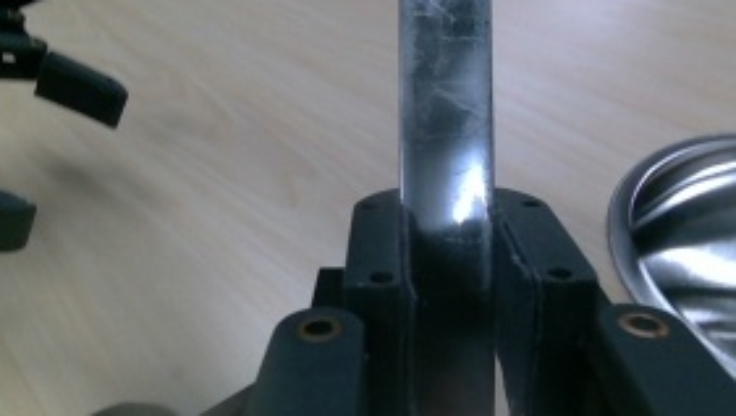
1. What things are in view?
A black gripper, a shiny flat strip, part of a rounded metal item, and some black mechanical parts are in view.
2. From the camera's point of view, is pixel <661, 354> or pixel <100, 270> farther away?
Pixel <100, 270>.
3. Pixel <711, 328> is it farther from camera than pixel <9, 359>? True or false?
False.
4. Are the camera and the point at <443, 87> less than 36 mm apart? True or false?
False.
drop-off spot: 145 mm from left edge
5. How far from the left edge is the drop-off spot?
The drop-off spot is 145 mm from the left edge.
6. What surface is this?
A light wood-grain surface.
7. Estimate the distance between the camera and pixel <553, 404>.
Around 75 mm.
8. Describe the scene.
A black gripper holds a flat, shiny, scratched strip upright between its jaws, above a light wood-grain surface. A shiny metal item with a rounded rim is partly visible on the right. More black mechanical parts show at the left edge.
